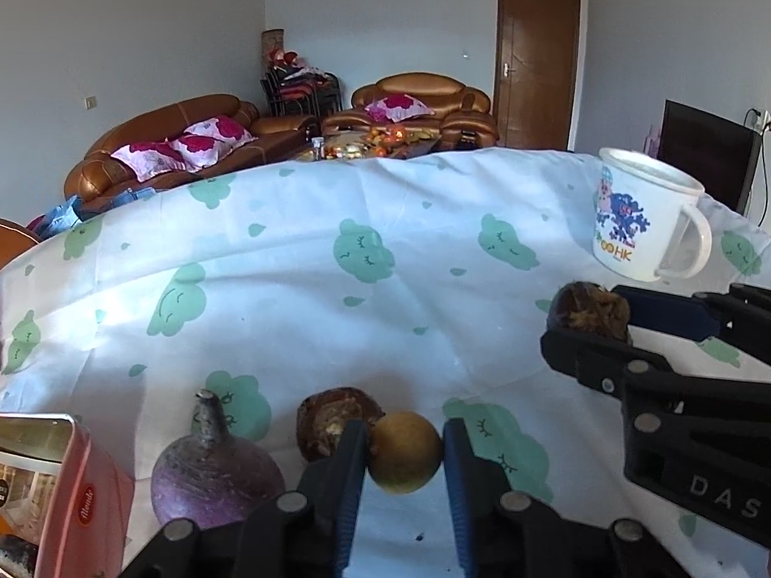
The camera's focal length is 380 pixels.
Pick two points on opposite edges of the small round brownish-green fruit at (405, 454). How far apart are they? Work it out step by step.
Real size ≈ 2.7 cm
Edge pixels: (399, 494), (412, 412)
Apparent size = √((412 − 399)² + (494 − 412)²) = 83 px
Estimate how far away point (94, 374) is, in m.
0.189
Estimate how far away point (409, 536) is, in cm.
13.1
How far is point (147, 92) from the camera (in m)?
1.971
